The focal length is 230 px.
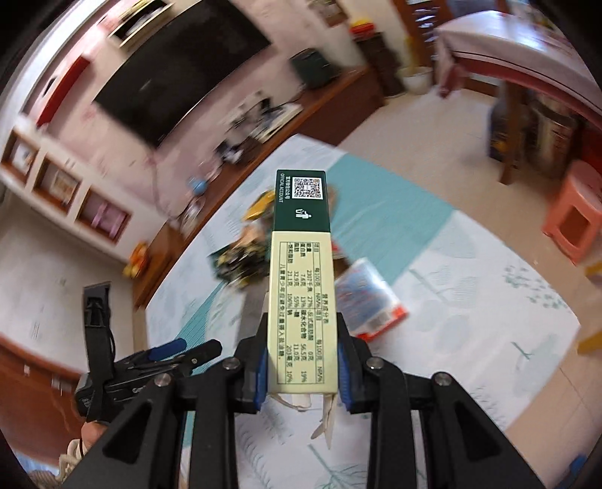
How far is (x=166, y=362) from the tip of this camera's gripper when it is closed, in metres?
0.136

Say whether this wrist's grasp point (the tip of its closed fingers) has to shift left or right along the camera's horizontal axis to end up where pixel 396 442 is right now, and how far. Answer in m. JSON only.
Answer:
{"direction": "right", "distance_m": 0.023}

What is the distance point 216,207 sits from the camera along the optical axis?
127.9 centimetres

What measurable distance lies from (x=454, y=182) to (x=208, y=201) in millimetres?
1427

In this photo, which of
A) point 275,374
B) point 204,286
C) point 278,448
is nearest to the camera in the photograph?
point 275,374

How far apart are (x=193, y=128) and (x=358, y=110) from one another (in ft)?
3.775

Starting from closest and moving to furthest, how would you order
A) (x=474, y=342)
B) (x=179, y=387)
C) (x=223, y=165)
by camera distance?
(x=179, y=387) < (x=474, y=342) < (x=223, y=165)

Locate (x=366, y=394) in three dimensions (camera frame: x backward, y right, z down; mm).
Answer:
(-66, 22, 46)

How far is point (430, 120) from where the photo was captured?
1.135 m

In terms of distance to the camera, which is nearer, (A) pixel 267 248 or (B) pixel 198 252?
(A) pixel 267 248

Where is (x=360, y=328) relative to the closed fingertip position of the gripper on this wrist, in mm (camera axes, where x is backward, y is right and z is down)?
(-107, 62, 39)

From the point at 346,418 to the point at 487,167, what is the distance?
127.2 cm

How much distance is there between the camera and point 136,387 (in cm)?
13.1

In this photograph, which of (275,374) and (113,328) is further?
(113,328)

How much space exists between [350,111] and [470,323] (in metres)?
1.599

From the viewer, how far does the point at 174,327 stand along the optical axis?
1.508 ft

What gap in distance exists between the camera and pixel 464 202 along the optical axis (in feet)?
2.783

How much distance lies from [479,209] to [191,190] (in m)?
1.771

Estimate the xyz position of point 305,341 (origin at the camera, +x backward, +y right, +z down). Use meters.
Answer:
(-0.092, 0.001, 0.035)

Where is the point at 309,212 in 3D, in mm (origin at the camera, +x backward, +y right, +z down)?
(-120, 4, -25)

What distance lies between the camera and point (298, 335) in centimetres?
9.3

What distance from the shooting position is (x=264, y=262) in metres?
0.348

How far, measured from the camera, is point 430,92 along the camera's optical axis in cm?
123.6

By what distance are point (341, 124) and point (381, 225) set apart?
140.6cm

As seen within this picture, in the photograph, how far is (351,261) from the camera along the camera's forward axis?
0.954 feet

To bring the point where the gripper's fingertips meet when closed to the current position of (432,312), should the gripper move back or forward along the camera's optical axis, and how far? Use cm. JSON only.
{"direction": "forward", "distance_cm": 8.1}

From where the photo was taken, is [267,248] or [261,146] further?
[261,146]
